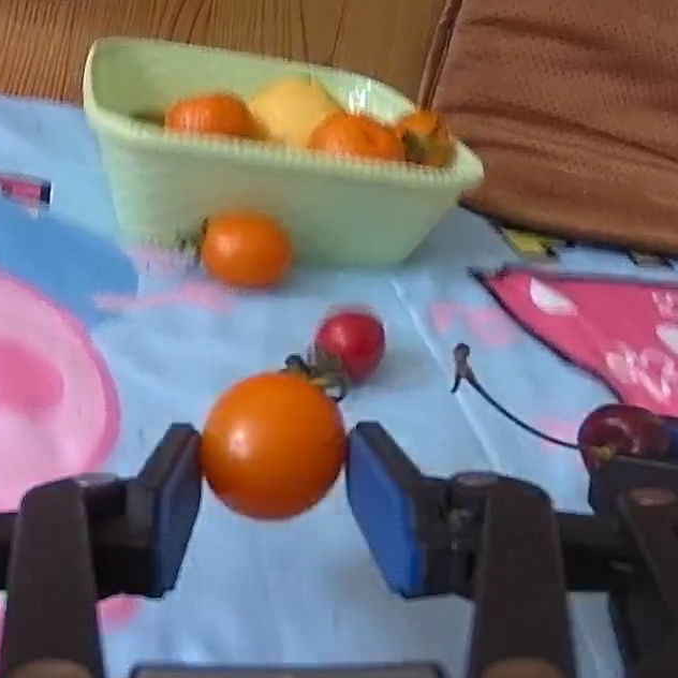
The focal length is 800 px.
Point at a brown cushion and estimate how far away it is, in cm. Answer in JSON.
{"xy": [632, 78], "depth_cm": 56.1}
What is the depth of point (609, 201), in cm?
50.4
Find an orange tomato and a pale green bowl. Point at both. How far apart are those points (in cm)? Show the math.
Orange tomato: at (271, 459), depth: about 14.4 cm
Pale green bowl: at (266, 194), depth: about 31.1 cm
Gap in the image plane: about 6.2 cm
Depth gap = 31.1 - 14.4 = 16.7 cm
Distance = sqrt(gap in the image plane^2 + depth gap^2) = sqrt(6.2^2 + 16.7^2) = 17.8 cm
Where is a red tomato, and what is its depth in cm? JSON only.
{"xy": [350, 342], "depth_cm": 26.3}
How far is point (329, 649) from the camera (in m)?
0.174
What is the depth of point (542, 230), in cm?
44.0
